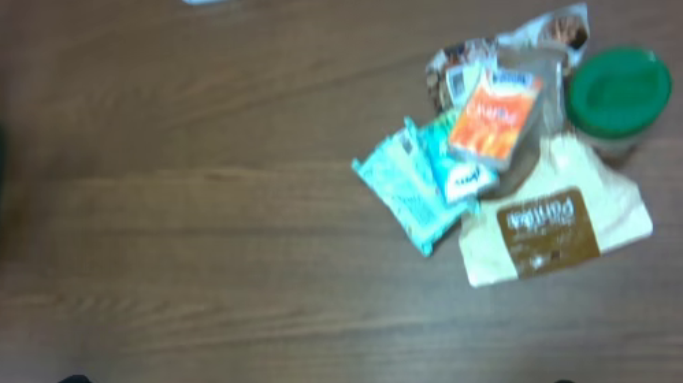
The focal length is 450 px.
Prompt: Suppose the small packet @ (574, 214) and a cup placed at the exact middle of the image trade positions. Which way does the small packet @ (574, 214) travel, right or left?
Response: Left.

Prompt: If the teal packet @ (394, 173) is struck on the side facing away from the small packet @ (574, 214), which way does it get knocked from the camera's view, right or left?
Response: Right.

